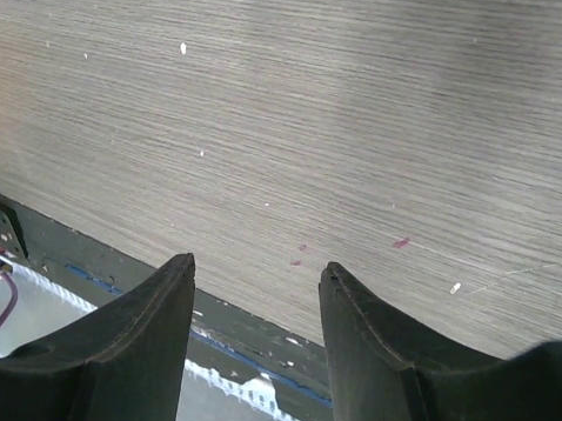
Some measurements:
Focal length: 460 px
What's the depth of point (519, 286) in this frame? I'd say 21.7 cm.
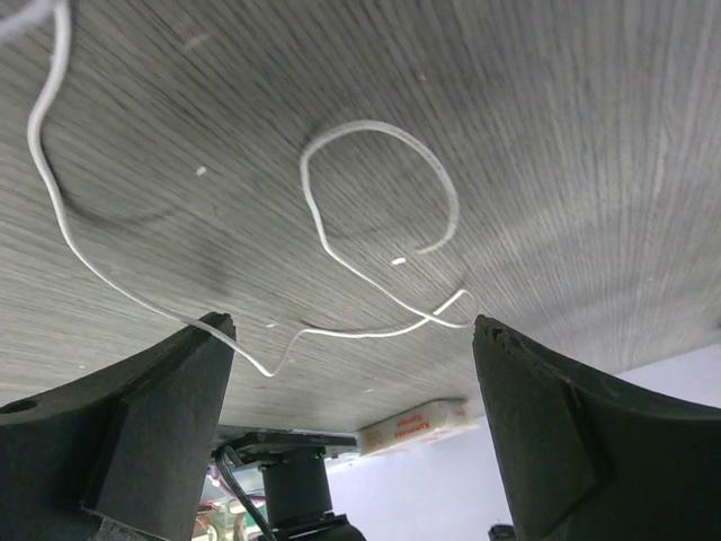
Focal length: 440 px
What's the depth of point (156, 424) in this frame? I'd say 9.4 cm.
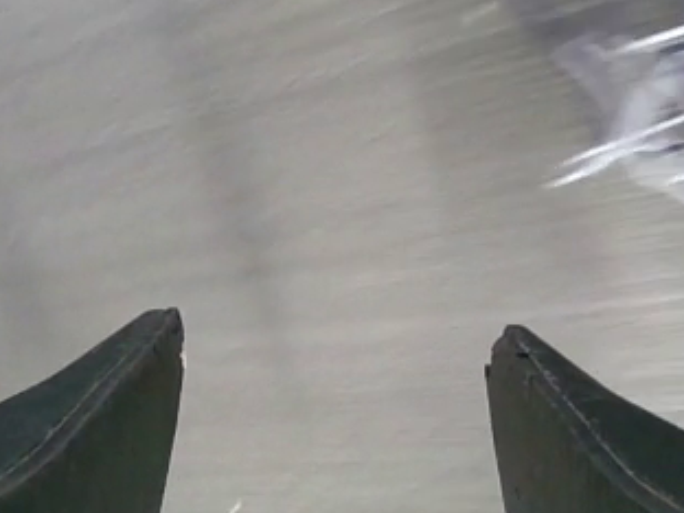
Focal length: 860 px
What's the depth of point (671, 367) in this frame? I'd say 24.8 cm.
